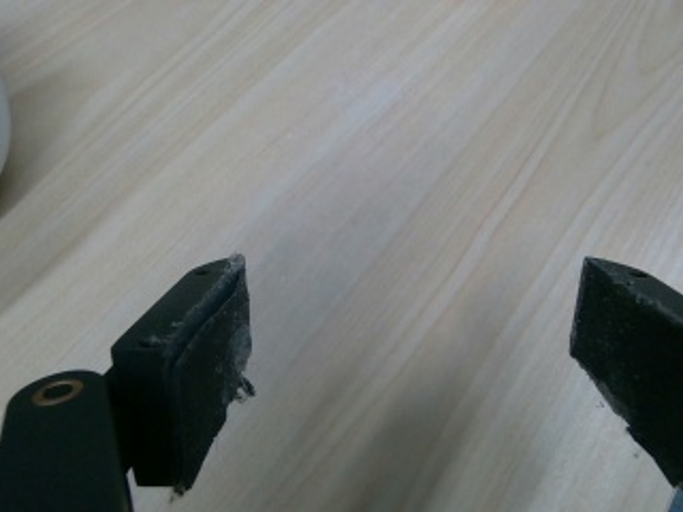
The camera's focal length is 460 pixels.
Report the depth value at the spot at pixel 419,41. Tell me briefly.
Estimated at 18.7 centimetres.
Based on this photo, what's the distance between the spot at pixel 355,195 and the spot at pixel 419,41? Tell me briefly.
Just about 7.8 centimetres.
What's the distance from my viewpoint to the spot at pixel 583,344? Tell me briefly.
Roughly 9.1 centimetres from the viewpoint.
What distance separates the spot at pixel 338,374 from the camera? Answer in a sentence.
The spot at pixel 338,374 sits about 13.5 centimetres away.
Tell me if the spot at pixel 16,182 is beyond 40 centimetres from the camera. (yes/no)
no
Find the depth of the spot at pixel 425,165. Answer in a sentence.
Its depth is about 16.3 centimetres.
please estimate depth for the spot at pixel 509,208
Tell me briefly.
Somewhere near 15.4 centimetres.
